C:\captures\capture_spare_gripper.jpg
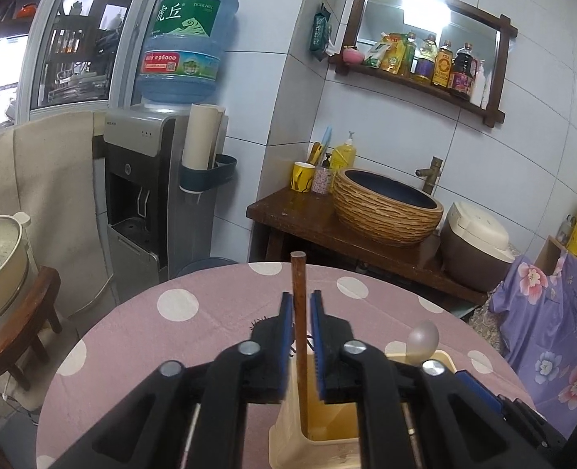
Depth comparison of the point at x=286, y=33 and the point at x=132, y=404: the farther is the point at x=286, y=33.
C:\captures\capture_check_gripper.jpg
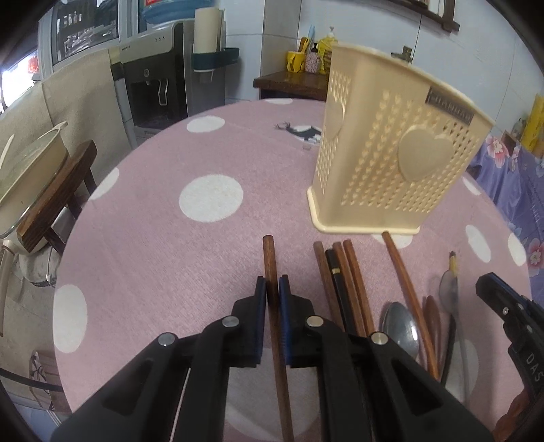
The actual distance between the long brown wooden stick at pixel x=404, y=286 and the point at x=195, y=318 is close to 6.9 inches.
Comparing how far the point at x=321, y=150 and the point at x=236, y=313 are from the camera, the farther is the point at x=321, y=150.
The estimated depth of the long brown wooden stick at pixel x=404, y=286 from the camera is 6.1 inches.
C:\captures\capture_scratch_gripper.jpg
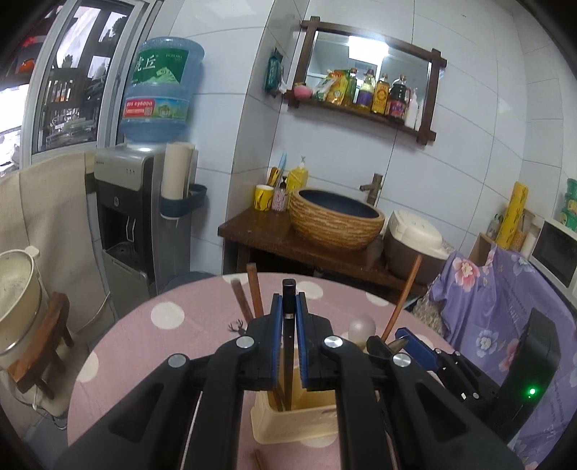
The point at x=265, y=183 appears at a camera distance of 44.8 inches.
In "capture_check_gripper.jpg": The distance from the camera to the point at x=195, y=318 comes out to 5.3 inches.
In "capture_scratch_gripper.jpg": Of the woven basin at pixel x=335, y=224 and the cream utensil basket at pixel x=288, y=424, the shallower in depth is the cream utensil basket.
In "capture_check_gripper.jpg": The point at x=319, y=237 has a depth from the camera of 7.4 inches.
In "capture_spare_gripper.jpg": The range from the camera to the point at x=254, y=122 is 29.2 inches.
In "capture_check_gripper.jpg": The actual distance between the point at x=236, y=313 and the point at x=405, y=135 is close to 5.6 inches.
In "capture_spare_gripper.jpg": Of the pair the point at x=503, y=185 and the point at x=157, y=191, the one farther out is the point at x=503, y=185.
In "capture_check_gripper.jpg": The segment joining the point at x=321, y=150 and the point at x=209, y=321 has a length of 6.6 inches.
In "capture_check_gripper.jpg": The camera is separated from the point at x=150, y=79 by 19.4 inches.
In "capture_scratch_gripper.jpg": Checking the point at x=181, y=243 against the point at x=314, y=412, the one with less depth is the point at x=314, y=412.
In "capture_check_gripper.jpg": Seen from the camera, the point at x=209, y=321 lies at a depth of 5.3 inches.
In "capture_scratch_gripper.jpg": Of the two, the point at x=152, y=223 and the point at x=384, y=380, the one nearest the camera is the point at x=384, y=380.
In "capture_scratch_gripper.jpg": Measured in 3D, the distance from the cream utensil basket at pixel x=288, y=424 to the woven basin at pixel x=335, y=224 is 24.3 inches.
